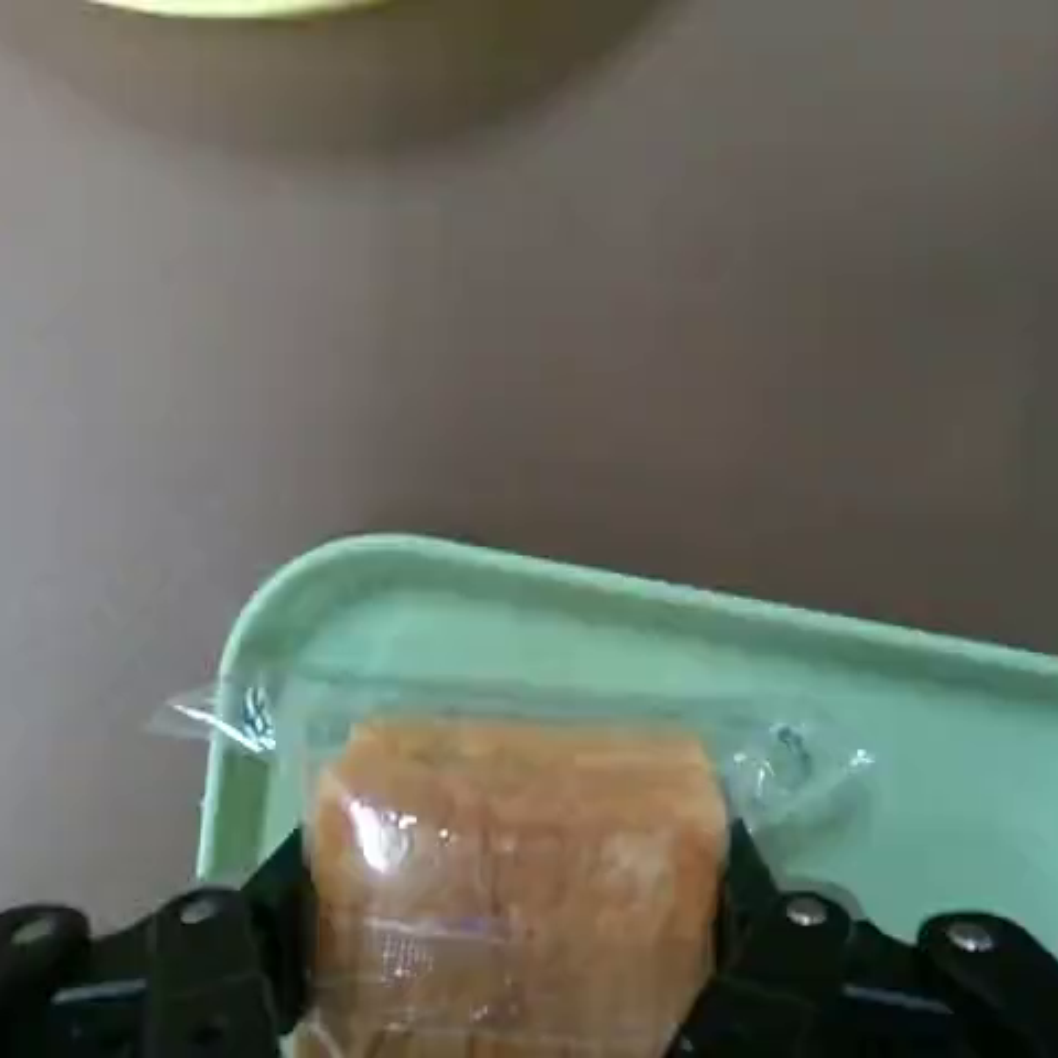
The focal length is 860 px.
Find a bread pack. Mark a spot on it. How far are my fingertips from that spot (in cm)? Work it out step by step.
Where the fingertips would meet: pixel (533, 818), depth ≈ 15.6 cm
Bread pack: pixel (516, 869), depth ≈ 11.5 cm
Forward = object depth − fingertip depth = 11.5 − 15.6 = -4.1 cm
Right of the fingertips ≈ 0.0 cm
Down from the fingertips ≈ -0.6 cm
Straight-line distance = √(forward² + right² + down²) = √((-4.1)² + 0.0² + (-0.6)²) = 4.1 cm
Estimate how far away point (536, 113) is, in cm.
15.9
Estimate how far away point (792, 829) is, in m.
0.175
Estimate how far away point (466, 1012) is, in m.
0.116
